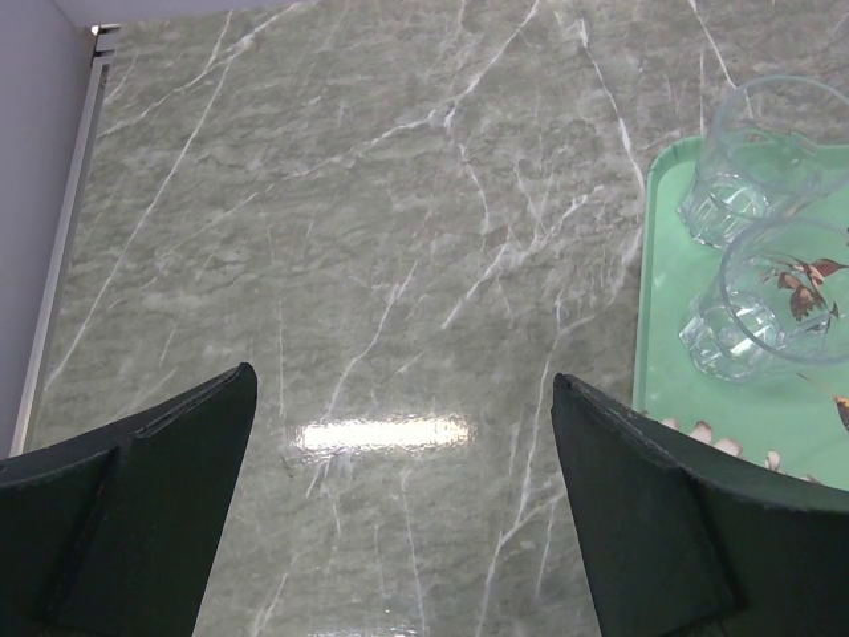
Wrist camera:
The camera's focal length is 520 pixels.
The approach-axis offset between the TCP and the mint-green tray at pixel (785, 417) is 3.4in.
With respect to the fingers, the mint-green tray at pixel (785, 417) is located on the right.
